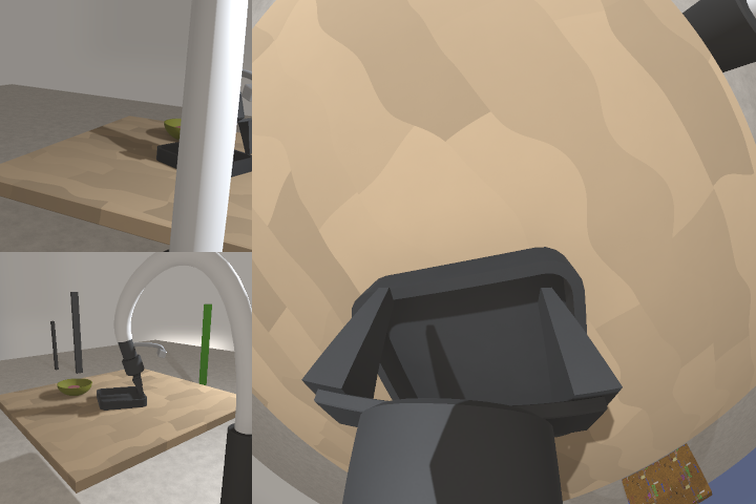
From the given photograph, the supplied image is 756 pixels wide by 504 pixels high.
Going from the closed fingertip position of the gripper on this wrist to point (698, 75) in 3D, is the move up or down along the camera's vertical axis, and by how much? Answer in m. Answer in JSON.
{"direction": "up", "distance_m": 0.158}

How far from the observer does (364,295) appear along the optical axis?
14.8 cm

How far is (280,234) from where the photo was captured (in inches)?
6.44

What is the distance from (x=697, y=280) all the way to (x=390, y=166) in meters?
0.25

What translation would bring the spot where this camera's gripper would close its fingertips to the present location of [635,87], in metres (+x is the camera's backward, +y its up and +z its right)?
(-0.004, 0.133, 0.112)

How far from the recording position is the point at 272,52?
11.6 centimetres

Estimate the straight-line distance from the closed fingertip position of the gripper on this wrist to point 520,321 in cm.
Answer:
6.2

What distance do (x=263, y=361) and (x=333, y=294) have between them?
0.18 m

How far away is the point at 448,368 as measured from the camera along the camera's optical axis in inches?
7.70

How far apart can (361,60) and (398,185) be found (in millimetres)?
97

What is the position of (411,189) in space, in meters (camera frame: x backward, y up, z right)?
(-0.159, 0.040, -0.059)

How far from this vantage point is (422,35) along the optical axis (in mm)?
128

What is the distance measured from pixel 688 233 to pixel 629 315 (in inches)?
3.09

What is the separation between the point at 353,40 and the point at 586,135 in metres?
0.18

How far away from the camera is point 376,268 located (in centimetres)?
17.3

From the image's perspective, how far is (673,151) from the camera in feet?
0.50

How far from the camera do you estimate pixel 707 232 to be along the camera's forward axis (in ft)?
0.56

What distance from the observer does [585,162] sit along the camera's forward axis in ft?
0.51

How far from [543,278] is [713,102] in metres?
0.20

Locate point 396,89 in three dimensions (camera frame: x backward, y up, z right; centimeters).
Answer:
(-13.9, 10.6, -6.7)

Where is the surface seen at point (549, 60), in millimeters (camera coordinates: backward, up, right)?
(-137, 121, 31)
